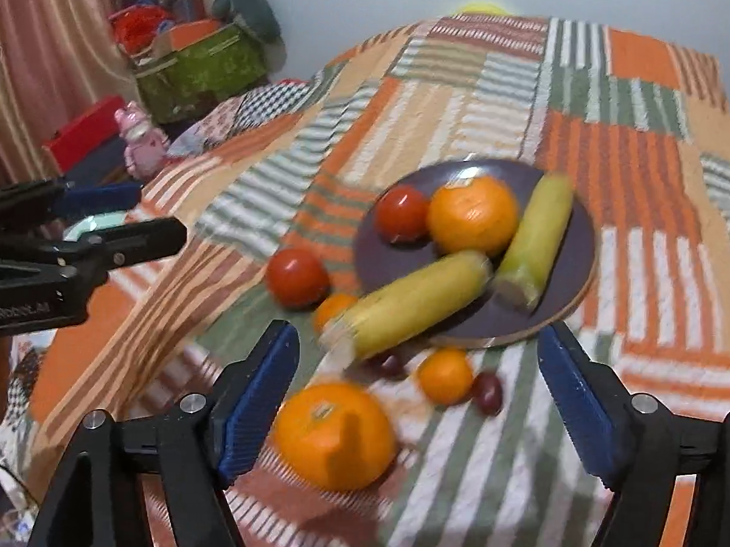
To keep a napkin apart from the yellow corn cob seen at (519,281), which side of the photo, left or right, should it be placed on?
Answer:
Left.
If the camera rolled a half turn around its lens axis, which side of the image would the yellow corn cob be on, left or right?
Answer:
Left.
Which of the yellow corn cob or the small dark red fruit seen at (486,391) leaves more empty space between itself and the bottom of the image?
Answer:
The yellow corn cob.
